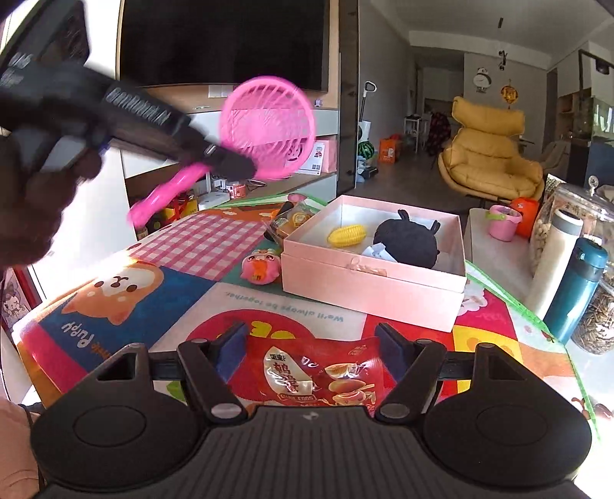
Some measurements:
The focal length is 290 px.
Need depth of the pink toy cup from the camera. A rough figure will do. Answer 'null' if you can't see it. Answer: 0.74 m
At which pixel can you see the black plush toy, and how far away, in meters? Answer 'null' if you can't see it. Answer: (x=407, y=240), 0.35 m
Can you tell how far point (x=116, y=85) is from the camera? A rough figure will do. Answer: 0.10 m
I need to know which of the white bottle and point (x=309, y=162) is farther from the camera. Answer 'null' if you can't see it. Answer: point (x=309, y=162)
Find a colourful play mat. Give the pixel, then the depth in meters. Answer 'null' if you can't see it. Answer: (x=153, y=291), 0.33 m
